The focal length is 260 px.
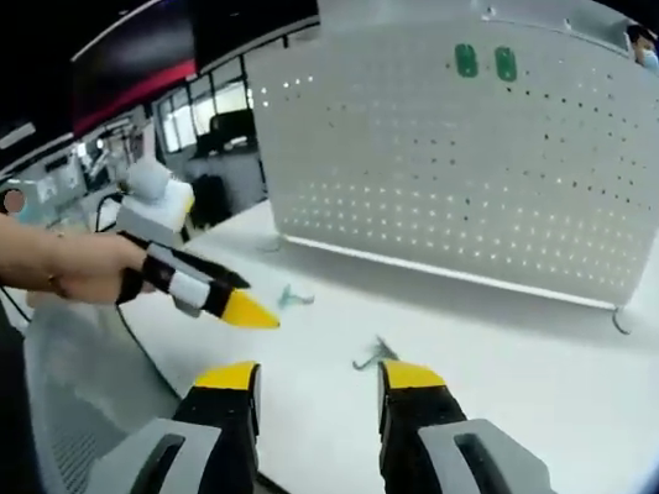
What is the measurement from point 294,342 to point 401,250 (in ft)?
0.732

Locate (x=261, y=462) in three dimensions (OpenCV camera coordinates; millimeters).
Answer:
(-60, 200, 174)

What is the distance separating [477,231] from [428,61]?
0.240m

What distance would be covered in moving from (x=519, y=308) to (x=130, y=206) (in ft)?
1.593

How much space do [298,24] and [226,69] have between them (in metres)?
1.765

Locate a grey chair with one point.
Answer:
(79, 405)

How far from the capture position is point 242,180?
7.814 feet

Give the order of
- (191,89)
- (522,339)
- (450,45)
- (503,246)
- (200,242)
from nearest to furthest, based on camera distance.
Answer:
(450,45), (522,339), (503,246), (200,242), (191,89)

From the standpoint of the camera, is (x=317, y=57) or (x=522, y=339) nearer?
(x=522, y=339)

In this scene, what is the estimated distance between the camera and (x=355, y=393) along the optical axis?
0.787 feet

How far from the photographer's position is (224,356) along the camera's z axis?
0.964 feet

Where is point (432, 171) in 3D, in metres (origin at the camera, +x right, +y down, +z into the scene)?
(0.140, -0.102, 0.327)

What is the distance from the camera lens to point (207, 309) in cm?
19.5

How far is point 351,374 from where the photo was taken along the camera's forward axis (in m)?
0.262

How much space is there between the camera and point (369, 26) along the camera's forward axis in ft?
0.845

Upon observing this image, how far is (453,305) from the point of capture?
330mm

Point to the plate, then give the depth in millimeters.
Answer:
[476, 171], 292 millimeters

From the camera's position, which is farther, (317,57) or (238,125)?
(238,125)

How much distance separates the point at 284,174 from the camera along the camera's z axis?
470 mm
